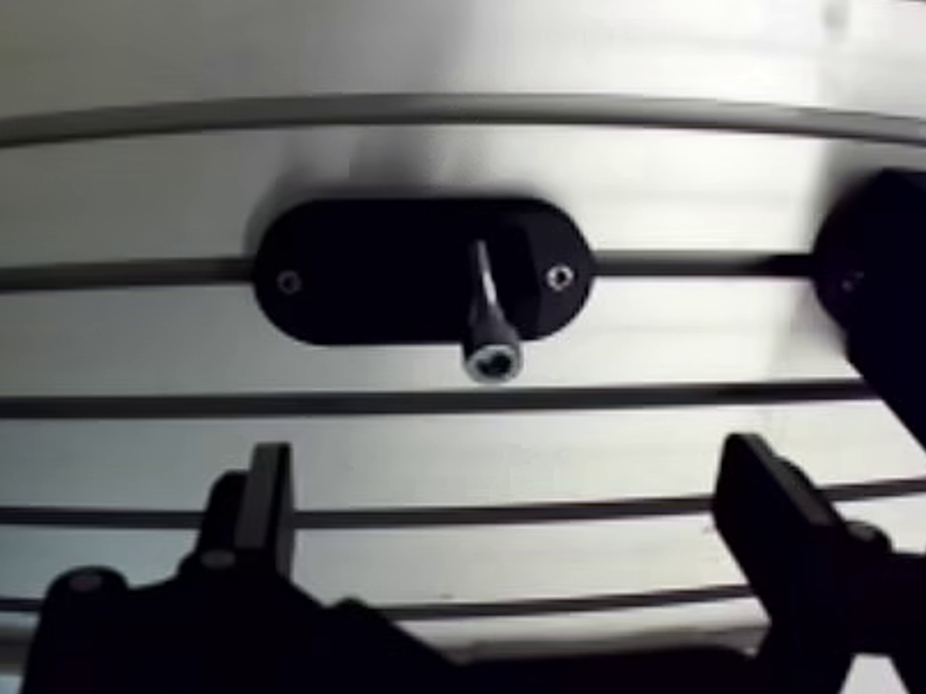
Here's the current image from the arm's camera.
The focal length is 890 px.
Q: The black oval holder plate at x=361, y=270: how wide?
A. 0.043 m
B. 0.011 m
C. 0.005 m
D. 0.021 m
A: A
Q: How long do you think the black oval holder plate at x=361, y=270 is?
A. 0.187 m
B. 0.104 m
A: B
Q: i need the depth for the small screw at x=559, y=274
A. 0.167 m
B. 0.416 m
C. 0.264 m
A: C
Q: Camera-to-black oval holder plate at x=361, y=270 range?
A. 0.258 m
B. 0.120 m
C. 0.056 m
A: A
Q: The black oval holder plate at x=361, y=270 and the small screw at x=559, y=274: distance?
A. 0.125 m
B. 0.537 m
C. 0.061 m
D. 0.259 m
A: C
